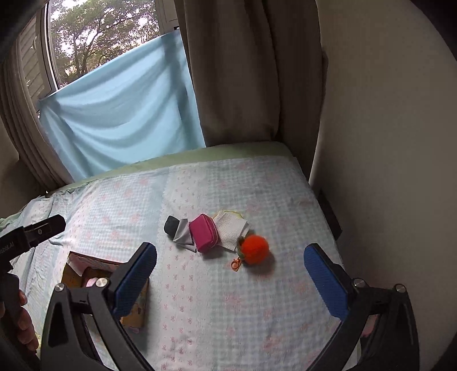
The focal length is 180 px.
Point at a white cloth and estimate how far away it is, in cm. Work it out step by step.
Location: (232, 227)
Edges: (217, 244), (238, 214)
Apparent span = √((238 - 217)² + (244 - 214)²) = 37 px
Real span ≈ 10.6 cm
Distance = focal length · real span / apparent span = 180 · 10.6 / 37 = 51.6 cm
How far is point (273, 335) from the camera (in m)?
0.304
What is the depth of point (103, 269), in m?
0.448
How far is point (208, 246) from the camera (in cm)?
46.4
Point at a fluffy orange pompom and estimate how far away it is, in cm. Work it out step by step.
Location: (254, 249)
Edges: (243, 260), (265, 238)
Apparent span = √((265 - 243)² + (260 - 238)²) = 31 px
Real span ≈ 7.7 cm
Distance = focal length · real span / apparent span = 180 · 7.7 / 31 = 44.7 cm
